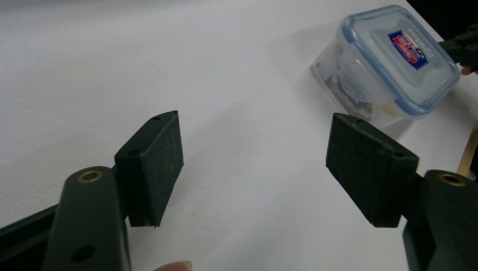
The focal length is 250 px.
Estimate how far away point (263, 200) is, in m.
0.146
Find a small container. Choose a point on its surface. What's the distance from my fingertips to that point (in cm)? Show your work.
Where the fingertips would meet: at (249, 125), depth ≈ 10.8 cm
Small container: at (389, 62), depth ≈ 17.9 cm
Forward = object depth − fingertip depth = 17.9 − 10.8 = 7.1 cm
Right of the fingertips ≈ 10.6 cm
Down from the fingertips ≈ -4.9 cm
Total distance = √(forward² + right² + down²) = √(7.1² + 10.6² + (-4.9)²) = 13.7 cm
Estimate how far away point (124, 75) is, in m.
0.146
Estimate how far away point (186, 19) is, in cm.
18.6
